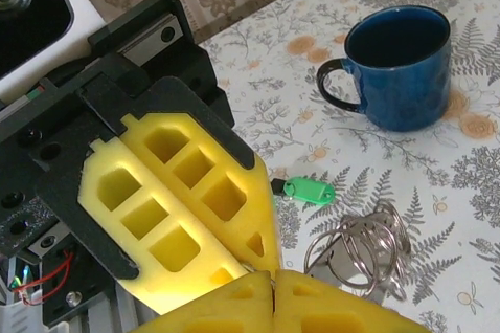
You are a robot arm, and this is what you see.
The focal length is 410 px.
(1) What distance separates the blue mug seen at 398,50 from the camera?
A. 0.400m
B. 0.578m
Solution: A. 0.400m
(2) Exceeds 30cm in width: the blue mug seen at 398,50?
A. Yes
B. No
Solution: B. No
